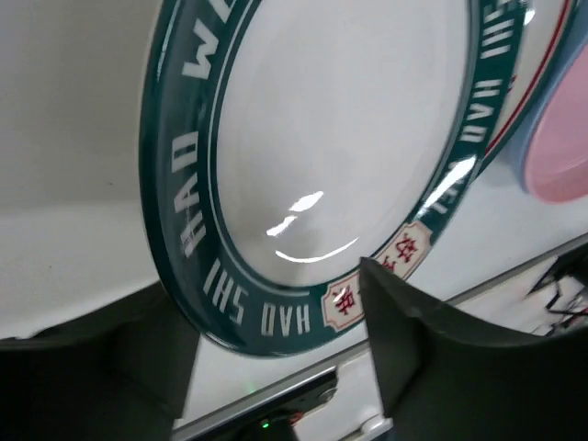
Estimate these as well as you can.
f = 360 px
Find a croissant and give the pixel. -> I can't see the croissant here.
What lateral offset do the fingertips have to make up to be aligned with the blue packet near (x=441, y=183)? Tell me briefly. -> This photo doesn't show any blue packet.
